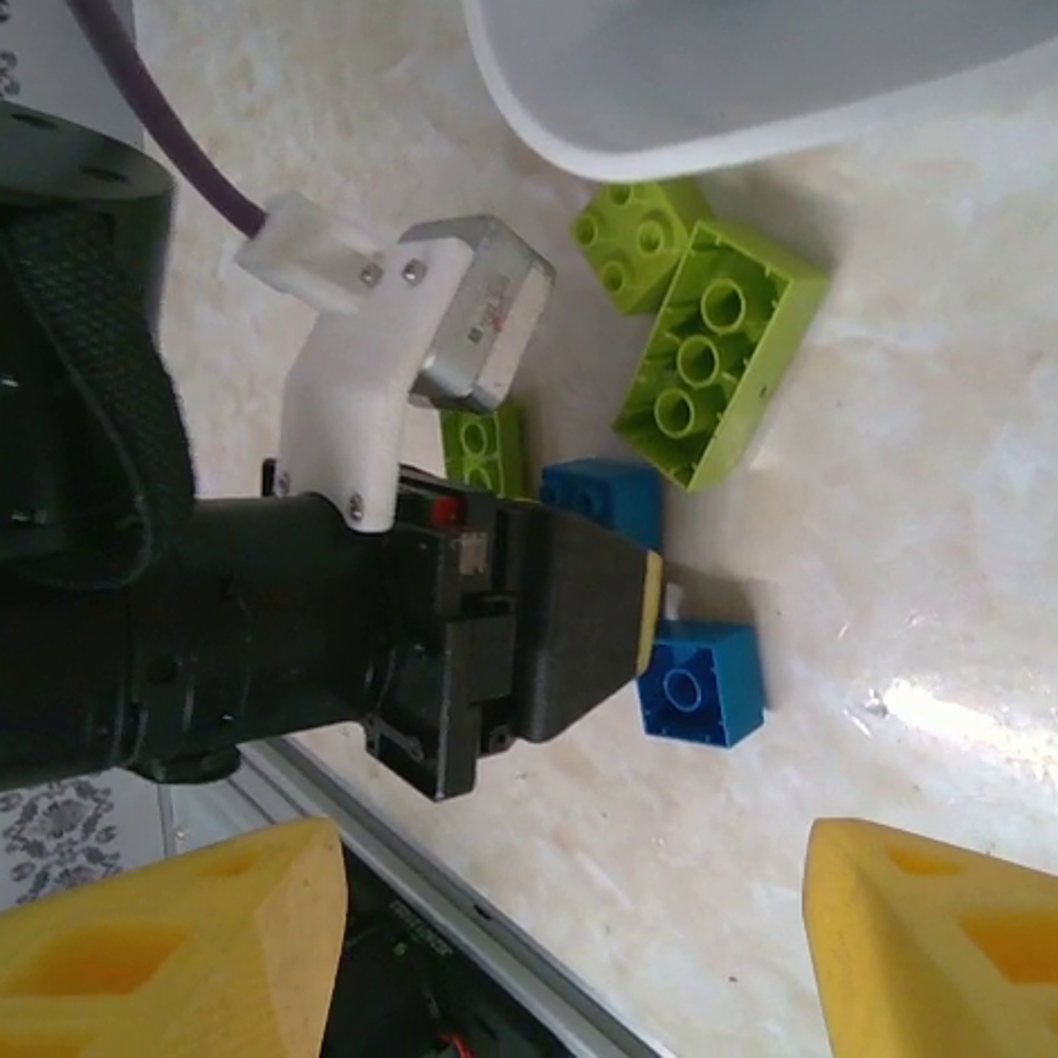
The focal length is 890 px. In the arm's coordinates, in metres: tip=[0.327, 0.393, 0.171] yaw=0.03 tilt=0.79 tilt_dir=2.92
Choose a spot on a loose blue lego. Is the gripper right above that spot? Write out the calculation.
Loose blue lego: at (706, 688)
Spot straight below the gripper: (1048, 550)
Offset right in the picture ~ -0.080 m
Offset up in the picture ~ -0.055 m
Picture right, in the arm's axes = (cos(yaw), sin(yaw)) = (cos(0.03), sin(0.03)) = (1.000, 0.030)
Picture up, in the arm's axes = (-sin(yaw), cos(yaw)) = (-0.030, 1.000)
Move = offset right * picture right + offset up * picture up = -0.080 * (1.000, 0.030) + (-0.055) * (-0.030, 1.000) = (-0.078, -0.057) m
Target = tip + move = (0.327, 0.393) + (-0.078, -0.057) = (0.249, 0.336) m
Distance to move = sqrt((-0.078)**2 + (-0.057)**2) = 0.097 m
Lined up (within 0.02 m)? 0.097 >= 0.02, so no
